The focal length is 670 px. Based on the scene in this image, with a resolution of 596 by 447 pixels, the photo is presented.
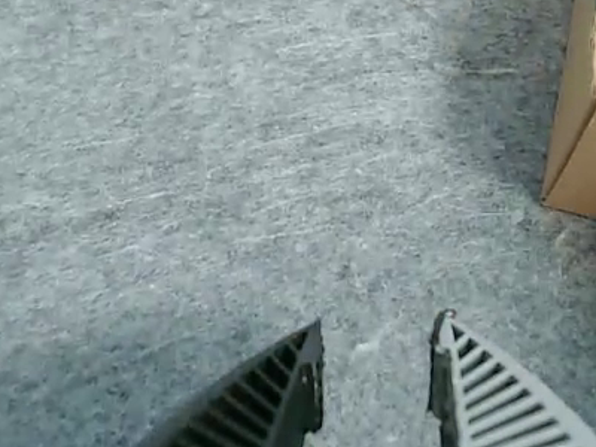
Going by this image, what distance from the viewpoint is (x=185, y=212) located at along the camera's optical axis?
0.212 metres

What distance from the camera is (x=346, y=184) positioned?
0.705ft

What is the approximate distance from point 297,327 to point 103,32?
13.7 cm

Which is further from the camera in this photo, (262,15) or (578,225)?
(262,15)

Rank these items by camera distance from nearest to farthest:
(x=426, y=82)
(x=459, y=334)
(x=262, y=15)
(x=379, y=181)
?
(x=459, y=334), (x=379, y=181), (x=426, y=82), (x=262, y=15)

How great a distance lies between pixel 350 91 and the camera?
23.6cm

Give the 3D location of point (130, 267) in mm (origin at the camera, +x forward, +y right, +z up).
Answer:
(202, -49, -13)

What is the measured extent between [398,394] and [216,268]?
0.064m

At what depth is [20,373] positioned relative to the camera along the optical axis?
187mm

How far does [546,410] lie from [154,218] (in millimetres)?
144

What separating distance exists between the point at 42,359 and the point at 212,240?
2.20 inches

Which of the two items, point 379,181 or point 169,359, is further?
point 379,181

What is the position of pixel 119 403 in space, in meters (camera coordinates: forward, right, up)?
(0.181, -0.046, -0.047)

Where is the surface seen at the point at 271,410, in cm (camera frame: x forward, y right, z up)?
(10.7, -0.4, -3.0)

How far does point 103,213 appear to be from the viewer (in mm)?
213

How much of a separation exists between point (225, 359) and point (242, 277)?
0.025 metres

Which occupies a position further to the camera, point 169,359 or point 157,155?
point 157,155

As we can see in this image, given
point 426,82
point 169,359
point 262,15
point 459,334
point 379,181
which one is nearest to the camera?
point 459,334

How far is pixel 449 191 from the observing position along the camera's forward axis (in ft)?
0.695

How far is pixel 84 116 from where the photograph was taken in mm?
234

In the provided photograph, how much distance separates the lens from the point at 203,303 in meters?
0.195

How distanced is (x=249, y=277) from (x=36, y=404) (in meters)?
0.064

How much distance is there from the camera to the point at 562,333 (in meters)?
0.185
